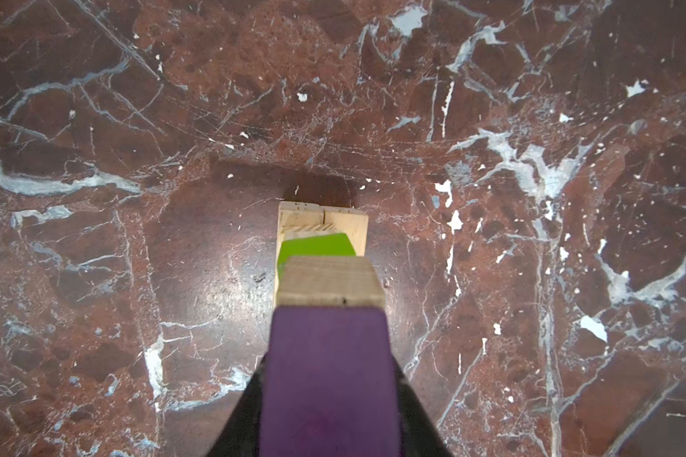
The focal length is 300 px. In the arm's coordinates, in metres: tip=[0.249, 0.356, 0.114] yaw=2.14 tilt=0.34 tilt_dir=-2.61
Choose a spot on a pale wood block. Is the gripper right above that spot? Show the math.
Pale wood block: at (322, 281)
Spot straight below the gripper: (319, 255)
Error right in the image ≈ 0.000 m
Error up in the image ≈ 0.028 m (measured in the arm's xy plane; from this camera angle, the point appears below the landing spot)
Image right, in the arm's axes = (cos(yaw), sin(yaw)) = (cos(2.14), sin(2.14)) = (-0.539, 0.842)
Image up, in the arm's axes = (-sin(yaw), cos(yaw)) = (-0.842, -0.539)
Move = error right × image right + error up × image up = 0.000 × (-0.539, 0.842) + 0.028 × (-0.842, -0.539) = (-0.024, -0.015) m
Goal = tip + move = (0.249, 0.356) + (-0.024, -0.015) = (0.225, 0.341) m
Length of the move = √((-0.024)² + (-0.015)²) = 0.028 m
Lined up (within 0.02 m)? 0.028 ≥ 0.02, so no
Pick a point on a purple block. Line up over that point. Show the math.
Purple block: at (331, 412)
Spot straight below the gripper: (319, 255)
Error right in the image ≈ 0.002 m
Error up in the image ≈ 0.011 m (measured in the arm's xy plane; from this camera angle, the point appears below the landing spot)
Image right, in the arm's axes = (cos(yaw), sin(yaw)) = (cos(2.14), sin(2.14)) = (-0.539, 0.842)
Image up, in the arm's axes = (-sin(yaw), cos(yaw)) = (-0.842, -0.539)
Move = error right × image right + error up × image up = 0.002 × (-0.539, 0.842) + 0.011 × (-0.842, -0.539) = (-0.010, -0.004) m
Goal = tip + move = (0.249, 0.356) + (-0.010, -0.004) = (0.239, 0.352) m
Length of the move = √((-0.010)² + (-0.004)²) = 0.011 m
Lined up to begin with (within 0.02 m)? 0.011 < 0.02, so yes
